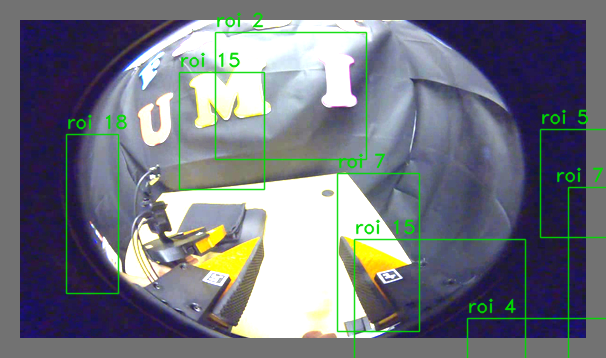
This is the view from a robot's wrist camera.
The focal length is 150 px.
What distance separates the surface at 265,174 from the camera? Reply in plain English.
It's 70.0 centimetres away.
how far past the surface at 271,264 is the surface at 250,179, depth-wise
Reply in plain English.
Around 36.8 centimetres deeper.
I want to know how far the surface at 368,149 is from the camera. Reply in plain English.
It's 68.5 centimetres away.
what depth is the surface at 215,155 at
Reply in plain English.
Around 59.3 centimetres.
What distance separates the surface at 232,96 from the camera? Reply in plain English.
It's about 47.1 centimetres away.
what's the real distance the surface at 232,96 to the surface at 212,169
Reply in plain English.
Best guess: 39.8 centimetres.
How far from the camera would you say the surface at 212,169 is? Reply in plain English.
Depth: 63.1 centimetres.
